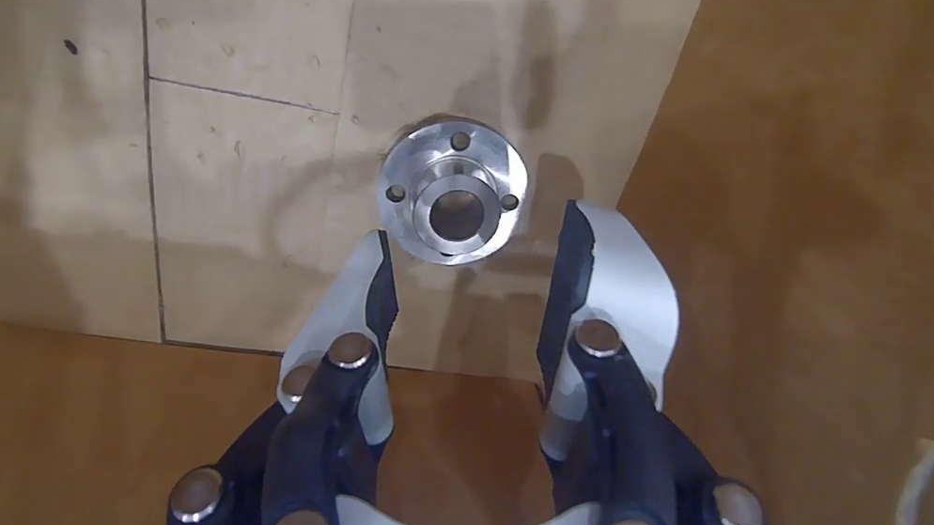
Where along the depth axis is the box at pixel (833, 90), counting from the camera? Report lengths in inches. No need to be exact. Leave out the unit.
4

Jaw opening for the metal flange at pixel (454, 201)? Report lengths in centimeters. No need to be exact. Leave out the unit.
5

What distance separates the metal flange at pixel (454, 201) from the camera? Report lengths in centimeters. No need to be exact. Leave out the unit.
17

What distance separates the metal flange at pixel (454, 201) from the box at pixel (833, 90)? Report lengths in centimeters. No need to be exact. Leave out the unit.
12

